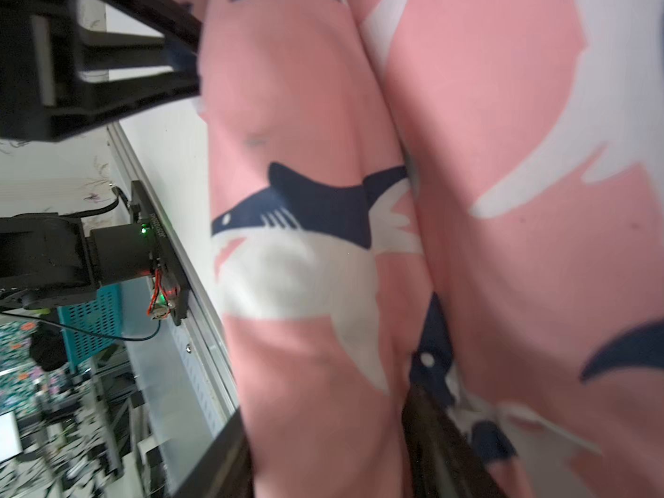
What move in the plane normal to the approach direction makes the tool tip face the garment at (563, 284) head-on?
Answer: 5.7 centimetres right, then 4.1 centimetres up
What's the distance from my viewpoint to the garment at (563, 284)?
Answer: about 7.8 centimetres
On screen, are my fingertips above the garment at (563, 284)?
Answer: no
